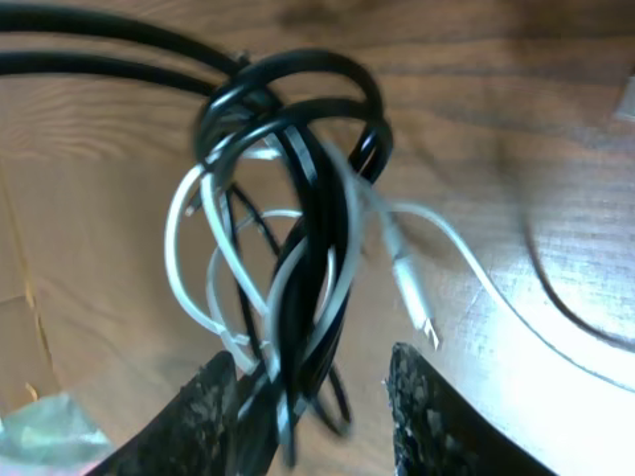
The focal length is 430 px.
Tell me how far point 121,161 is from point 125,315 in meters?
0.187

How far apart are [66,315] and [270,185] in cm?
55.5

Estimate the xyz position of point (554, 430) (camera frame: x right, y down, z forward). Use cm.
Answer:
(9.5, 7.7, 17.5)

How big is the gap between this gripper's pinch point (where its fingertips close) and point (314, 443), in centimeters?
22.2

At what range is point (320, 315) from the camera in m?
0.109

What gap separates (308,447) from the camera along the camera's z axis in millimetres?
297

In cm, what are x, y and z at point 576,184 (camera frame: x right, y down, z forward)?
(8.8, -1.8, 14.7)

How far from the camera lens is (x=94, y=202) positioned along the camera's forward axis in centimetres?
45.2

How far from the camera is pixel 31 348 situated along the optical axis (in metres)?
0.797

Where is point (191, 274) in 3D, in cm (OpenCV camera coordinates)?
(-10.3, 2.9, 34.5)

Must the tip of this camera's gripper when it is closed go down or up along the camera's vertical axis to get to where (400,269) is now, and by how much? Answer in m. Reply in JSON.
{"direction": "up", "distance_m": 0.020}

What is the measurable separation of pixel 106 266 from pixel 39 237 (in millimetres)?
261

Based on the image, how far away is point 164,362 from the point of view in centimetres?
43.2

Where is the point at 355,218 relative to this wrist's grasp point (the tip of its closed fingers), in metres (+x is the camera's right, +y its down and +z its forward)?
(0.013, -0.039, 0.012)

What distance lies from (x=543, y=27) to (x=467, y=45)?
25 millimetres

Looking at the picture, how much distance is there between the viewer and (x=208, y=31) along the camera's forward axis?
0.835 feet

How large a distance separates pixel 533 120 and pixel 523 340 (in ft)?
0.280

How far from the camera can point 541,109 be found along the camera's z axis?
0.149 meters

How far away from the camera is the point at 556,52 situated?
0.464ft

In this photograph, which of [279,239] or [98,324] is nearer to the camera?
[279,239]

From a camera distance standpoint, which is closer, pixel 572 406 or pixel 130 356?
pixel 572 406

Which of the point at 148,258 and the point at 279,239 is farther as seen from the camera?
the point at 148,258

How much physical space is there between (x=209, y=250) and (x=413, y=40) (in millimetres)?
207

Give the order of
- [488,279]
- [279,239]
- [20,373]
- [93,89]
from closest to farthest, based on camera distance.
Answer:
[488,279] < [279,239] < [93,89] < [20,373]

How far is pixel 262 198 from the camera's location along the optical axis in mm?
261

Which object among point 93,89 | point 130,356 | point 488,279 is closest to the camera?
point 488,279

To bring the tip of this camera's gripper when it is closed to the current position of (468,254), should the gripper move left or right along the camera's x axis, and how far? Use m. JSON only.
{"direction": "right", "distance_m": 0.066}
